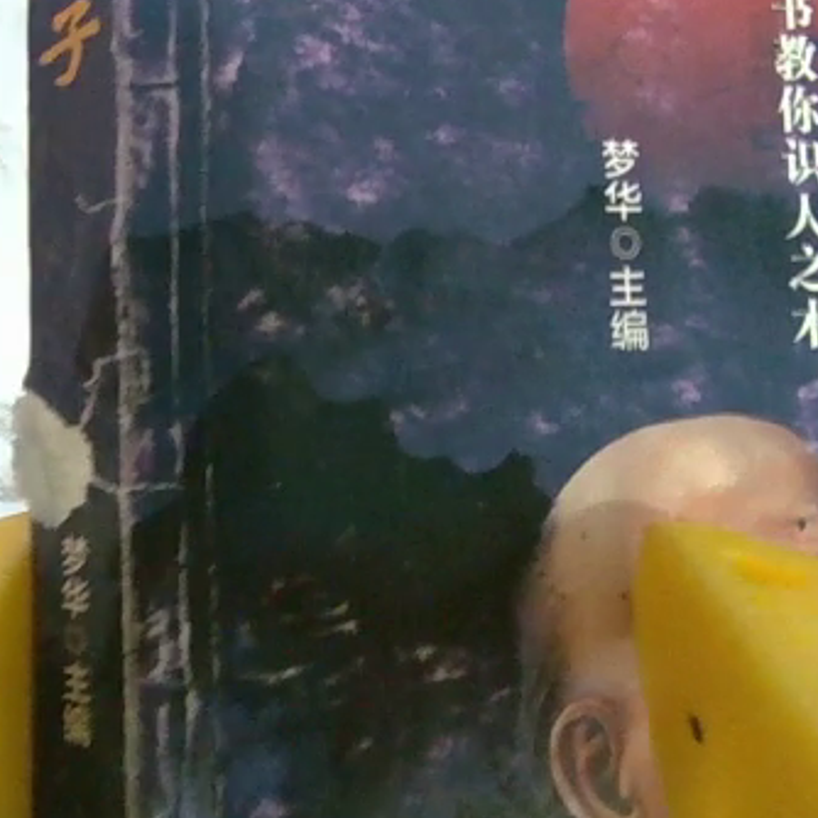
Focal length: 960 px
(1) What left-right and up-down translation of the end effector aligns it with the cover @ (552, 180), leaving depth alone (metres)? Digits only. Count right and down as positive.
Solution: (+0.017, -0.036)
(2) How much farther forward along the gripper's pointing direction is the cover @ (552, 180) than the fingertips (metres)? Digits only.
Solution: 0.013
